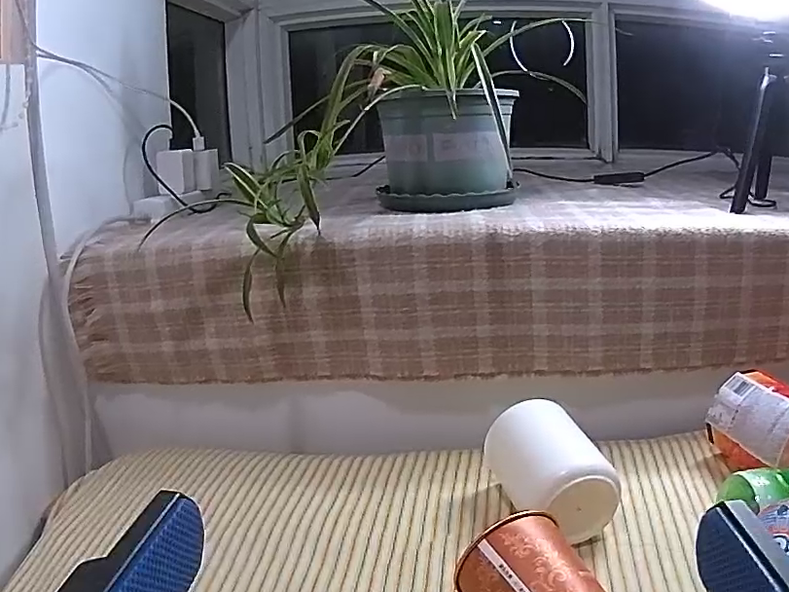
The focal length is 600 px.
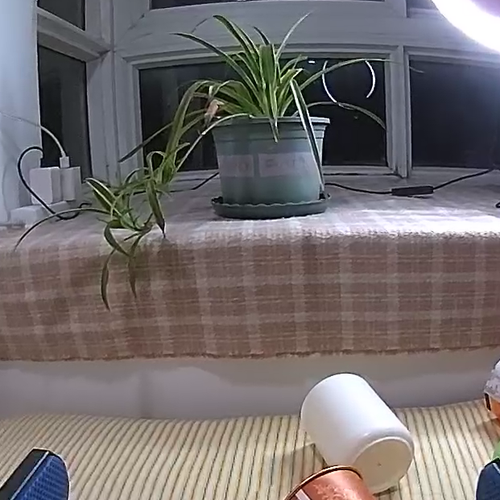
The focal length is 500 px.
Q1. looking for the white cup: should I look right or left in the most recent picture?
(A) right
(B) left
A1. A

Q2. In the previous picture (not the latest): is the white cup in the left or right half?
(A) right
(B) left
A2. A

